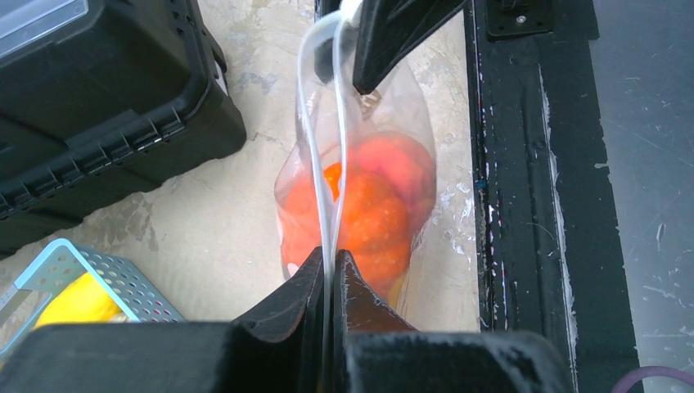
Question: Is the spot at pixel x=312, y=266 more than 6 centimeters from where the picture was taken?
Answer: yes

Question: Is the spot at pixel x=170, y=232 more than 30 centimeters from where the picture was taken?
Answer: yes

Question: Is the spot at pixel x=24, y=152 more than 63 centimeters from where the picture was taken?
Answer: no

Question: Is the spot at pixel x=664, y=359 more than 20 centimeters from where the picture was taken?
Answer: yes

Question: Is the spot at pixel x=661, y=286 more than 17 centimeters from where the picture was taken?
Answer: yes

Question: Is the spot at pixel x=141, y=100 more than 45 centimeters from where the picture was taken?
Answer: no

